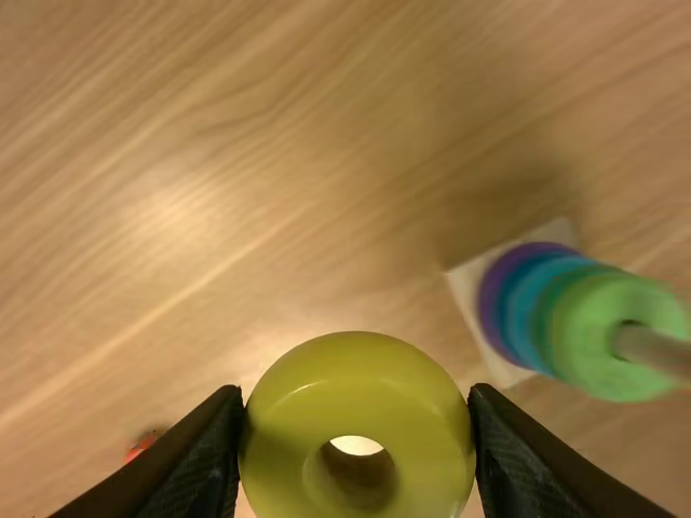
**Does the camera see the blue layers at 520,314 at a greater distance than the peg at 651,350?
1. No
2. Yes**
2. Yes

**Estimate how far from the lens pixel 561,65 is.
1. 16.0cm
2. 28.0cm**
2. 28.0cm

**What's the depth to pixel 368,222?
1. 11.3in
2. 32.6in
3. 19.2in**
1. 11.3in

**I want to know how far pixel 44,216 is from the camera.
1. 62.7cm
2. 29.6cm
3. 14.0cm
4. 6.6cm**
2. 29.6cm

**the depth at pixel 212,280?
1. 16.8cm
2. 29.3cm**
2. 29.3cm

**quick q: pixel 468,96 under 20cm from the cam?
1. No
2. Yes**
1. No

